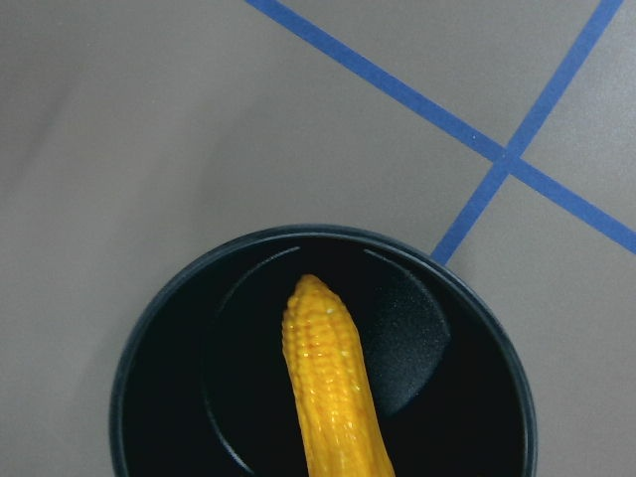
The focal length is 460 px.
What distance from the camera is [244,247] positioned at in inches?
7.36

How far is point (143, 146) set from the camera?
276 millimetres

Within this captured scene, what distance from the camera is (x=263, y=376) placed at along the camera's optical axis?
269mm

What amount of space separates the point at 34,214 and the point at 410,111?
237mm

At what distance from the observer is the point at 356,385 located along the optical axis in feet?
0.717

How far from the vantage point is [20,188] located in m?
0.284

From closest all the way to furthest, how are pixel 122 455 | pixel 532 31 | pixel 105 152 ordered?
1. pixel 122 455
2. pixel 532 31
3. pixel 105 152

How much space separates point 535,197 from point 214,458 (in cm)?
23.2

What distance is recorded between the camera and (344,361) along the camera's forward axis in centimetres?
21.8

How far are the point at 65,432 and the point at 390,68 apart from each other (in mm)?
299

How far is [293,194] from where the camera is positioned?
0.268 m

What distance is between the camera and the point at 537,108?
0.254 m

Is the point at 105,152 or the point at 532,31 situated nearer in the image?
the point at 532,31

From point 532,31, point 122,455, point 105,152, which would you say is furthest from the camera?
point 105,152

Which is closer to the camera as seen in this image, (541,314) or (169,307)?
(169,307)

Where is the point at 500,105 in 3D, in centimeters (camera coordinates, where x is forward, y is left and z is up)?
(25.5, -10.1, 7.3)

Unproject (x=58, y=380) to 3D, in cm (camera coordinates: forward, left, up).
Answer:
(28.7, 16.3, -9.0)

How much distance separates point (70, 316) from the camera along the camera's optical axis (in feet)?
0.934

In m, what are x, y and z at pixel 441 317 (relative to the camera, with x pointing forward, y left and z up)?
(0.254, -0.068, -0.045)

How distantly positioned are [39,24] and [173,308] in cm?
20.7

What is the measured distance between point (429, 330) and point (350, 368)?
2.41 inches

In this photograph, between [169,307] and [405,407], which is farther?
[405,407]

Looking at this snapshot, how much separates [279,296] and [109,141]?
0.458 ft
